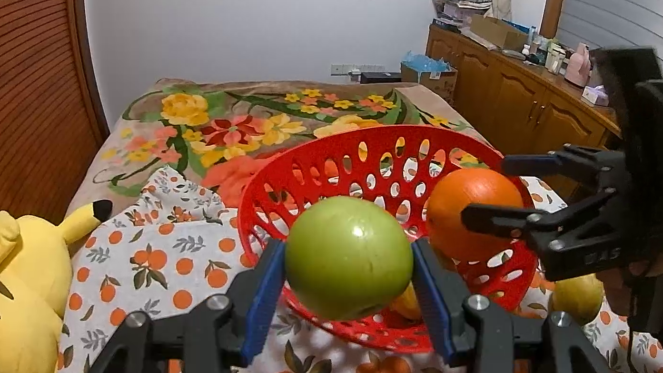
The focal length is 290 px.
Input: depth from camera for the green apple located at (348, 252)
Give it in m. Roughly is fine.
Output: About 0.09 m
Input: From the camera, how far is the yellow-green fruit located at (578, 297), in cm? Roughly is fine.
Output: About 20 cm
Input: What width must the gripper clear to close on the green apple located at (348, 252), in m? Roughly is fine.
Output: About 0.05 m
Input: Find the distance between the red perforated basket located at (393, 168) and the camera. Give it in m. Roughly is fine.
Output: About 0.32 m
